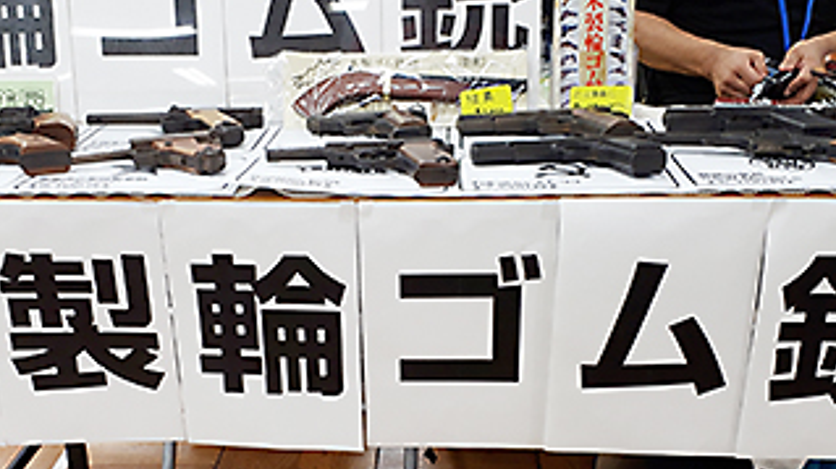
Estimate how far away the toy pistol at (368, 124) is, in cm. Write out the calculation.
Endpoints: (306, 121), (428, 121)
Actual size ≈ 16.3 cm
Apparent size = 428 − 306 = 122 px
Focal length ≈ 1020 px
Distance = focal length × actual size / apparent size = 1020 × 16.3 / 122 = 136.3 cm
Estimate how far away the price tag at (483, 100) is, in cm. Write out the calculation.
Endpoints: (459, 102), (513, 97)
Actual size ≈ 7.3 cm
Apparent size = √((513 − 459)² + (102 − 97)²) = 54 px
Distance = focal length × actual size / apparent size = 1020 × 7.3 / 54 = 137.9 cm
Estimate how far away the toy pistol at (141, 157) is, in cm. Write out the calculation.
Endpoints: (72, 154), (226, 163)
Actual size ≈ 17.7 cm
Apparent size = √((226 − 72)² + (163 − 154)²) = 154 px
Distance = focal length × actual size / apparent size = 1020 × 17.7 / 154 = 117.2 cm
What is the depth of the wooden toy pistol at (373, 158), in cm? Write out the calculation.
Endpoints: (269, 161), (458, 161)
Actual size ≈ 21.2 cm
Apparent size = 458 − 269 = 189 px
Distance = focal length × actual size / apparent size = 1020 × 21.2 / 189 = 114.4 cm
